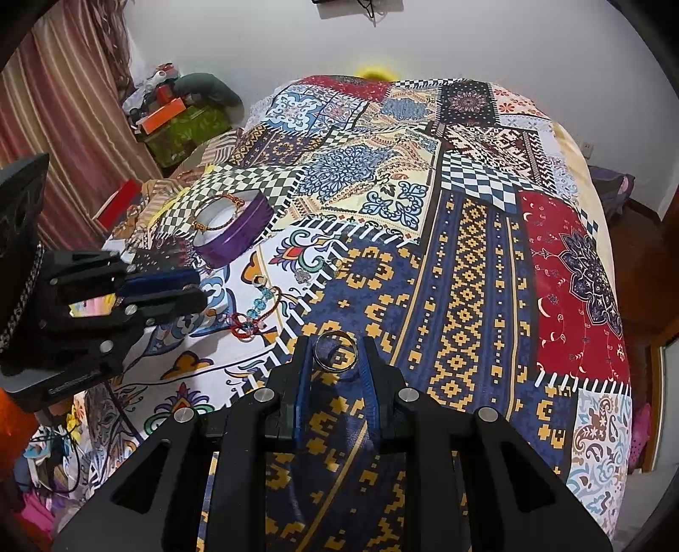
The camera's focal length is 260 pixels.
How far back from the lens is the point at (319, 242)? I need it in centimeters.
approximately 20.6 centimeters
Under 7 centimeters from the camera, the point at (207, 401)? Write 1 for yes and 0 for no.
0
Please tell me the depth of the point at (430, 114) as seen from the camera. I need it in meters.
approximately 0.499 meters
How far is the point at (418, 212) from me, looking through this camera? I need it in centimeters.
approximately 21.2 centimeters
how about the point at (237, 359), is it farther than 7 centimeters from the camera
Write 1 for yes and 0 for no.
1
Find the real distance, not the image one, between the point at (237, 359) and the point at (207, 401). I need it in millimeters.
approximately 34 millimeters
